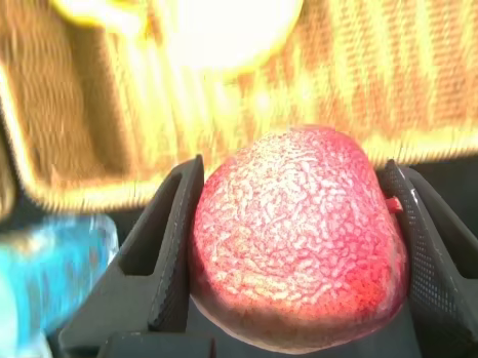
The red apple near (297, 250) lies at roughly 0.086m from the camera.
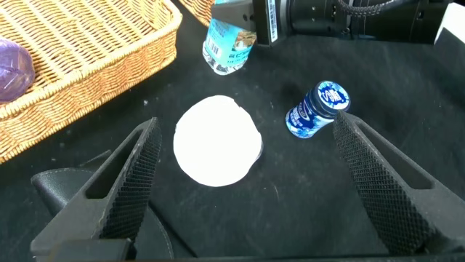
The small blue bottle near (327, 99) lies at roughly 0.273m from the camera.
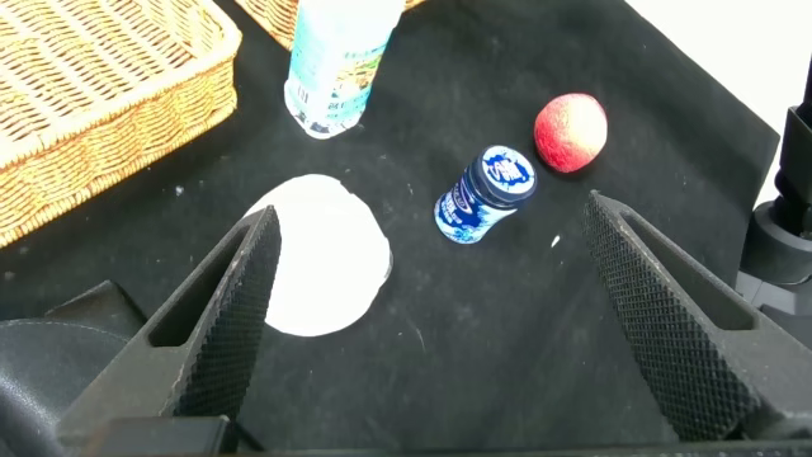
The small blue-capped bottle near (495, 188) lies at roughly 0.279m from the camera.
